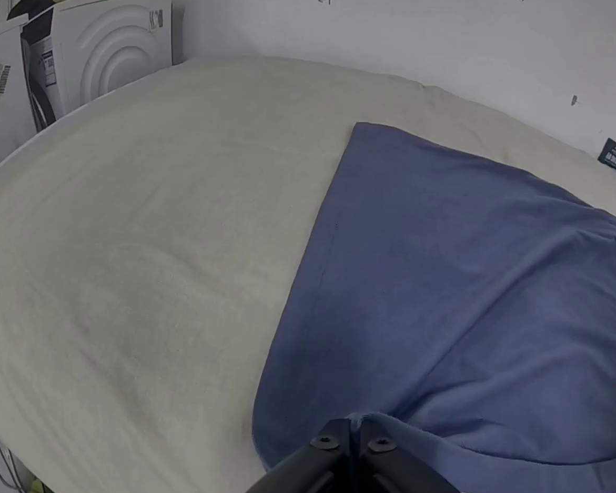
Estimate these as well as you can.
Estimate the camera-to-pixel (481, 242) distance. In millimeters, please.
258
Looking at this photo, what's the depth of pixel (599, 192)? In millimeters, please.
455
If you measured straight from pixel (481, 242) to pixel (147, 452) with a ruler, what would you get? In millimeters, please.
316
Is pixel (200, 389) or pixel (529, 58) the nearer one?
pixel (200, 389)
